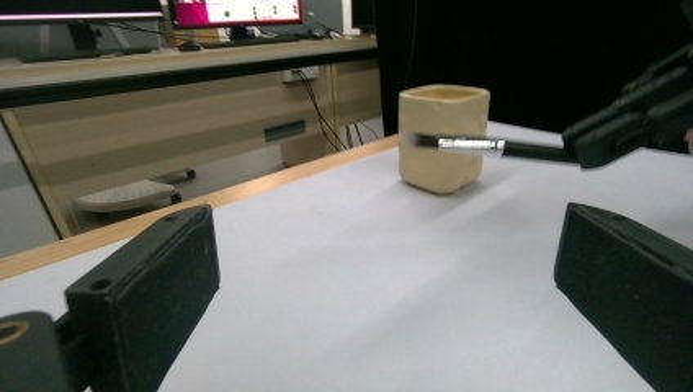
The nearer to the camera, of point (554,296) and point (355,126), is point (554,296).
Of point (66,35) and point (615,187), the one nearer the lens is point (615,187).
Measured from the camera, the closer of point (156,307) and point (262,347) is point (156,307).
